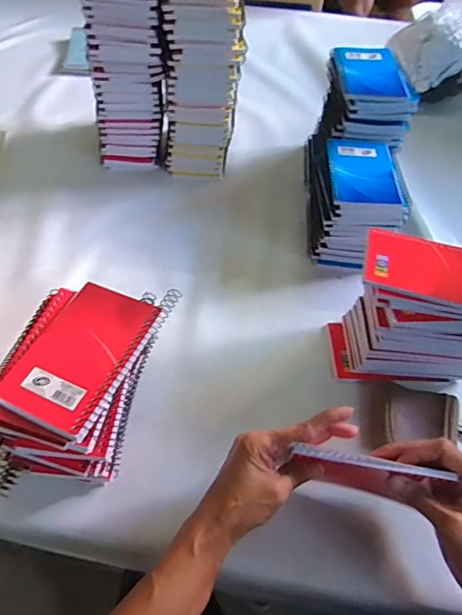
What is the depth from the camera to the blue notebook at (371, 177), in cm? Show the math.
Opposite edges: (328, 177), (399, 178)
Real size across the view ≈ 9.1 cm
Size in the image = sqrt((399 - 328)^2 + (178 - 177)^2) = 71 px
Focal length ≈ 450 px
Distance = focal length * real size / size in the image = 450 * 9.1 / 71 = 57.7 cm
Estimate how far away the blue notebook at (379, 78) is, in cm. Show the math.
Opposite edges: (331, 50), (418, 99)
Real size across the view ≈ 13.8 cm
Size in the image = sqrt((418 - 331)^2 + (99 - 50)^2) = 100 px
Distance = focal length * real size / size in the image = 450 * 13.8 / 100 = 62.1 cm
